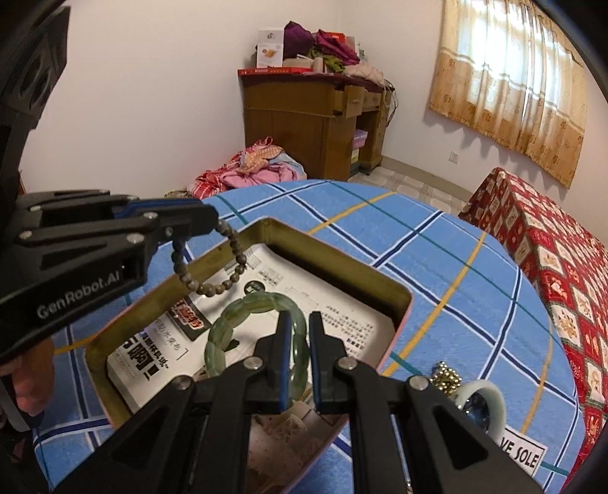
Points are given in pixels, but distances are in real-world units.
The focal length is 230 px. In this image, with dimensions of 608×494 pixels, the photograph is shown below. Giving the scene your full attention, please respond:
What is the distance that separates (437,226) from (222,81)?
124.1 cm

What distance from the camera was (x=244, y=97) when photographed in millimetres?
1080

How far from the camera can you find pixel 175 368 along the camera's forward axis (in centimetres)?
14.3

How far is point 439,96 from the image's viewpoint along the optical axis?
124.2 cm

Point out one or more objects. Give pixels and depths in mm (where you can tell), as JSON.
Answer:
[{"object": "tin", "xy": [334, 262], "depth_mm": 189}, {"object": "green bangle", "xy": [231, 323]}]

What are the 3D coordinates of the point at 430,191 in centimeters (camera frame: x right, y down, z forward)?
(117.0, -59.1, 173.2)

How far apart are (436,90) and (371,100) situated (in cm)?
67.0

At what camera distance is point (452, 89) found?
44.50 inches

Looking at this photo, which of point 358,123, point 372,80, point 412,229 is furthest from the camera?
point 358,123

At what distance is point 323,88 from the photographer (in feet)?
2.778

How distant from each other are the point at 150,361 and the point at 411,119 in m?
2.211

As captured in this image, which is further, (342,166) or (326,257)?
(342,166)

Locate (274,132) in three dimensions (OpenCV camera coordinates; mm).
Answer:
(-118, -693, 1135)

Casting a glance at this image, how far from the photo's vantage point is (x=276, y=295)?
0.426 ft

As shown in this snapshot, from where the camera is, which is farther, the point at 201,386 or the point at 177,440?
the point at 201,386

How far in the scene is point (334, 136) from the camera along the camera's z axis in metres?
1.042

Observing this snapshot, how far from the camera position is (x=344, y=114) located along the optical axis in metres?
0.908

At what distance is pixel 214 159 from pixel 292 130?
46.3cm
